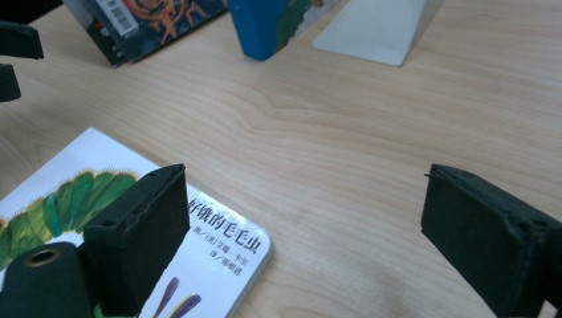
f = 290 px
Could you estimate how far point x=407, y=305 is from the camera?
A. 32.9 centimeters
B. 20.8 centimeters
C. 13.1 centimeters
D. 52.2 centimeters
C
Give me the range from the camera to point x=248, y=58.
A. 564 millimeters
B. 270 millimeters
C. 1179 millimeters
B
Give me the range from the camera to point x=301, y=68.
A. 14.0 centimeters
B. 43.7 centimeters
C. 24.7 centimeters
C
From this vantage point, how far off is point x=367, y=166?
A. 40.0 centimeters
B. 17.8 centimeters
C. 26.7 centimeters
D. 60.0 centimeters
B
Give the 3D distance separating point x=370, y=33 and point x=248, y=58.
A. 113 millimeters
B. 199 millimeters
A
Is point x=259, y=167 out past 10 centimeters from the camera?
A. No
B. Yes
B
